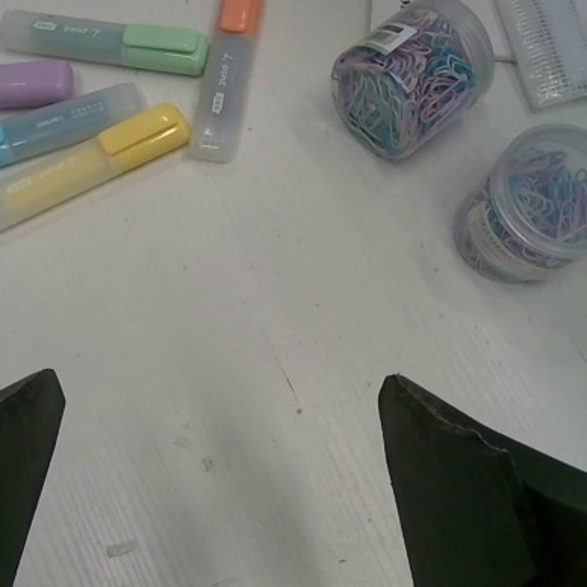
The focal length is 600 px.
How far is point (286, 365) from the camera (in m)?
0.280
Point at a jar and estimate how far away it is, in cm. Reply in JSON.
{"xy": [422, 68], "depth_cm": 27.0}
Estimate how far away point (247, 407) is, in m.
0.275
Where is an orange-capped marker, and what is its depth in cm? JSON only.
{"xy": [218, 124], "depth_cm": 30.6}
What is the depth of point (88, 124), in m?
0.310
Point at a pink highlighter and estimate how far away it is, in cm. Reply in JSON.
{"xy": [37, 83], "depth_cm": 31.1}
